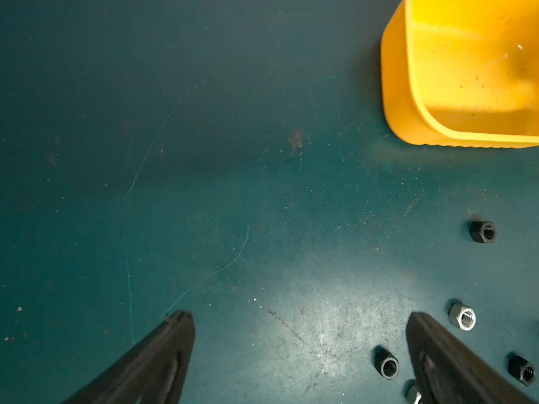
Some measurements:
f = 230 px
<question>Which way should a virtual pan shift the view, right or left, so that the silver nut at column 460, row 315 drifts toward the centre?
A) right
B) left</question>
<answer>A</answer>
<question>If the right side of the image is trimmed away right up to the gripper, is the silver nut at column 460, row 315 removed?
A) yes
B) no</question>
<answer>A</answer>
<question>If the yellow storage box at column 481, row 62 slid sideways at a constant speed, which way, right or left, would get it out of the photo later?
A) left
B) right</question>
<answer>A</answer>
